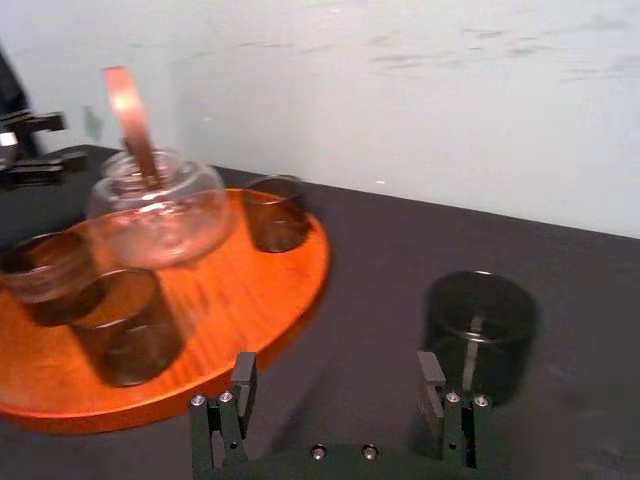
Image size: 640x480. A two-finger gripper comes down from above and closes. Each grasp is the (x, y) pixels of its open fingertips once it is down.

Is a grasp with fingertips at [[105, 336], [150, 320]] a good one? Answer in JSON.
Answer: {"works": false, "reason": "too_narrow"}

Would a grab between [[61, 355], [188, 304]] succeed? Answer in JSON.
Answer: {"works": true}

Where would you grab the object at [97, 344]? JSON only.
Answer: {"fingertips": [[63, 356], [183, 299]]}

